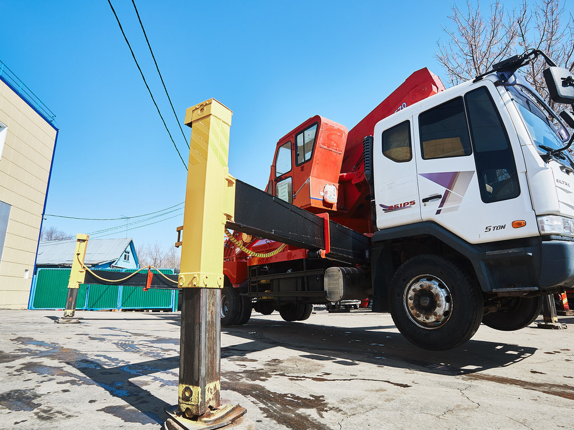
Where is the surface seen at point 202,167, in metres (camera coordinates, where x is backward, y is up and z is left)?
(-2.46, 0.33, 0.59)

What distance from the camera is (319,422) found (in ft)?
7.42

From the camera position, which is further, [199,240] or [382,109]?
[382,109]

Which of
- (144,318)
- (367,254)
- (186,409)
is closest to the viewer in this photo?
(186,409)

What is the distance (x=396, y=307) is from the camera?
406 cm

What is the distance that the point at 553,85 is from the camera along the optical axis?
3.23 m

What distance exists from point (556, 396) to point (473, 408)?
2.96ft

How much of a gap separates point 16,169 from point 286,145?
14606mm

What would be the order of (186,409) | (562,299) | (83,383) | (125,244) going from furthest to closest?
(125,244) > (562,299) > (83,383) > (186,409)

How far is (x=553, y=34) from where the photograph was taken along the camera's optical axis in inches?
540

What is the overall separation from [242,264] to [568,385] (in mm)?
6165

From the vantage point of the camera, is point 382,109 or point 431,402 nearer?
point 431,402

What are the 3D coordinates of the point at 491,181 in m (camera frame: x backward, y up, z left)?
(-3.52, 0.36, -2.17)

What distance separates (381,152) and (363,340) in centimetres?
345

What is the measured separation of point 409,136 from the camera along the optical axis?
4398mm

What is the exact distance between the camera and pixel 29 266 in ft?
55.3

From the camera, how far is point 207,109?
2.61 metres

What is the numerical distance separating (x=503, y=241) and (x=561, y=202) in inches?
25.9

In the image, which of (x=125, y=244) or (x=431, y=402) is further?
(x=125, y=244)

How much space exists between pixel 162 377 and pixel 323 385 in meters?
1.57

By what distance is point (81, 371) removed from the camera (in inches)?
145

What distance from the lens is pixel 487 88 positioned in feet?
12.4

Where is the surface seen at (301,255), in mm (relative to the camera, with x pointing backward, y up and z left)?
(-5907, -689, -262)
